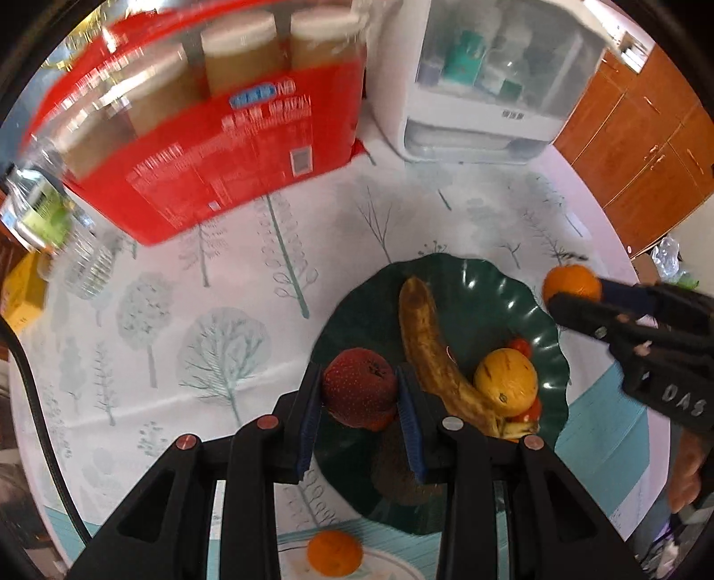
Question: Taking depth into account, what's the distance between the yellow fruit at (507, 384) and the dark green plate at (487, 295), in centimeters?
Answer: 9.1 cm

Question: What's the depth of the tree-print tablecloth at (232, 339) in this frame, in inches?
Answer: 8.9 in

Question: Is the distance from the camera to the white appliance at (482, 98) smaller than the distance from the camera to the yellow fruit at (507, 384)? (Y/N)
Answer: N

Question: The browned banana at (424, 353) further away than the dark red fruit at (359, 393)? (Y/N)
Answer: Y

